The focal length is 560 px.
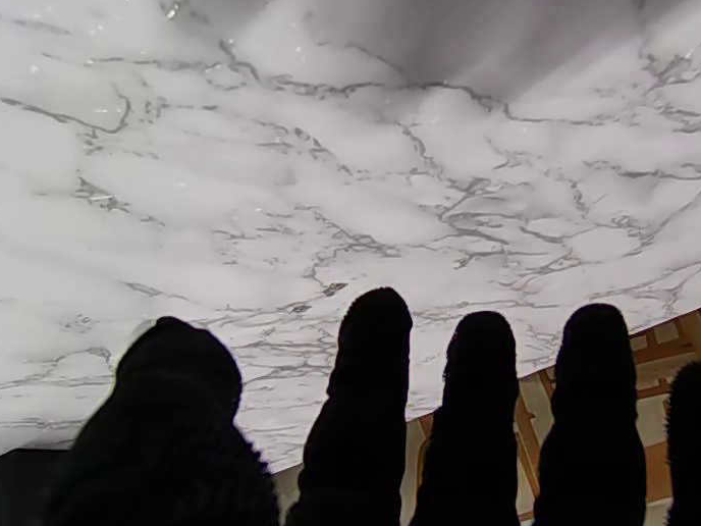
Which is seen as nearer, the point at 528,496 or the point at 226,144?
the point at 226,144

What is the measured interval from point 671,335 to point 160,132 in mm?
585

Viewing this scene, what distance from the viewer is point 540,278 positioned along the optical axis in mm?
299

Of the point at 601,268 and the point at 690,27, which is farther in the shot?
the point at 601,268

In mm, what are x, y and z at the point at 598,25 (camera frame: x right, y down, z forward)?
(70, -67, 151)

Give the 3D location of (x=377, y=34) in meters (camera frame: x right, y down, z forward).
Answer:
(0.008, -0.059, 0.149)

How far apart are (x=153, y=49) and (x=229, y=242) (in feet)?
0.298

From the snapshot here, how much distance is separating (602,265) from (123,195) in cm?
23.7

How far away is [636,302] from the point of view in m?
0.356

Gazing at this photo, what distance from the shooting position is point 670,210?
252mm

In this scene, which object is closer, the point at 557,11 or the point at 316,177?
the point at 557,11

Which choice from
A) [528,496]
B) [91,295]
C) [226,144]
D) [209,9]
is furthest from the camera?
[528,496]

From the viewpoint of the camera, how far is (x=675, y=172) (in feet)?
0.731

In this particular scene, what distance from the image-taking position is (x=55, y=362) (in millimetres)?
306

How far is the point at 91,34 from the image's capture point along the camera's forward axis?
0.143 m

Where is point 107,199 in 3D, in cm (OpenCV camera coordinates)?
(-7.6, -2.0, 19.7)

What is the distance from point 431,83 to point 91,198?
0.372 feet

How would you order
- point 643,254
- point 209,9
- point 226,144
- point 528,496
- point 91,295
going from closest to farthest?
point 209,9 → point 226,144 → point 91,295 → point 643,254 → point 528,496

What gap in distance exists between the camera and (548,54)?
16.0 centimetres

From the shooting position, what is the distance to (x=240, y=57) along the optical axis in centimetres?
15.3

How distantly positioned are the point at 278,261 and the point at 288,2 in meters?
0.124

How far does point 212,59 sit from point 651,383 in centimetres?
58.2

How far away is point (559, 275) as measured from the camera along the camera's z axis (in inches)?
11.82
